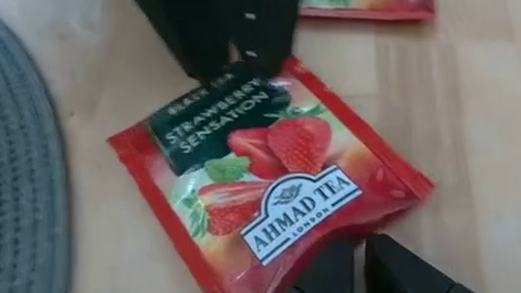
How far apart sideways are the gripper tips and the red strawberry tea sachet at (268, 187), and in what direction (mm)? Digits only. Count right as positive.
-23
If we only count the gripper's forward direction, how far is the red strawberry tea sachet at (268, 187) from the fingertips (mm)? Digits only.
5
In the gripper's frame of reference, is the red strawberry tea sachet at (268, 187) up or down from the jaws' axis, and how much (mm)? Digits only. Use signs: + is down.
-14
